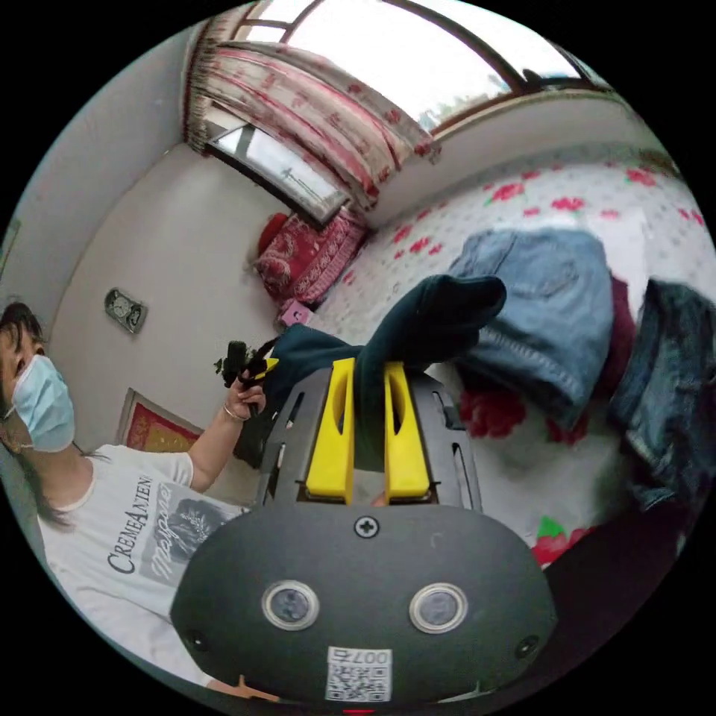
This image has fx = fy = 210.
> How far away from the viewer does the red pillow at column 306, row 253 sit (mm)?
1521
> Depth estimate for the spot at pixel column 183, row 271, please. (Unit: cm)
134.3
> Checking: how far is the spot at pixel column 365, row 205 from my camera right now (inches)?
55.8
